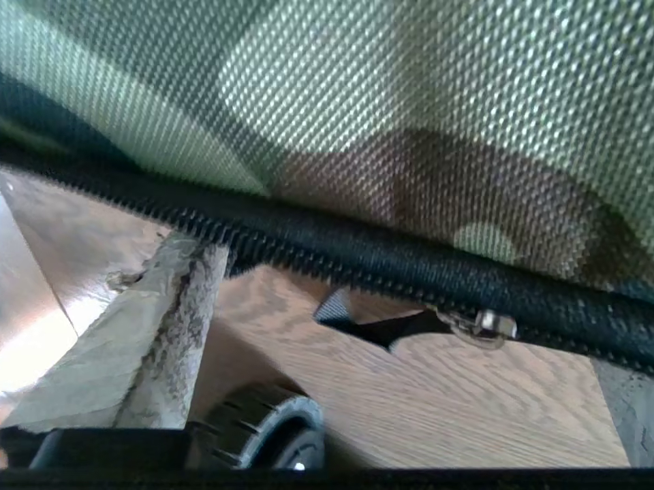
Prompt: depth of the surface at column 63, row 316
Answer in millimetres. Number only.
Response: 656

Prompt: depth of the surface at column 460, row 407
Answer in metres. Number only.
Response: 0.32

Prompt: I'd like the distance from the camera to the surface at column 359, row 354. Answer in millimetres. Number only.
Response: 353

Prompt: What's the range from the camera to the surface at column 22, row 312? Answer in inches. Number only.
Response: 29

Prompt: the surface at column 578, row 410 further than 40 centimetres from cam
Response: No.

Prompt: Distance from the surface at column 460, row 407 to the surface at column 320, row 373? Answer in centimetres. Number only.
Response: 13

